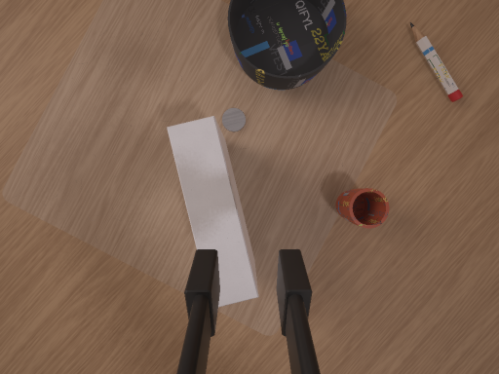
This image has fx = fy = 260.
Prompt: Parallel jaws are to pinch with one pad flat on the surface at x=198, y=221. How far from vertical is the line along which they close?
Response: 0°

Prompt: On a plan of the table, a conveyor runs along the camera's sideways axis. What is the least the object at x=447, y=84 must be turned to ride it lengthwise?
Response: 58°

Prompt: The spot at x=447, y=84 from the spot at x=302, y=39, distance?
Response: 16.2 cm

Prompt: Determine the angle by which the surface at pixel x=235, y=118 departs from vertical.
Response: 90°

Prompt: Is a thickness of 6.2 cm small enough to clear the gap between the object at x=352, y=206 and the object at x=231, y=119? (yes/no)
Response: yes

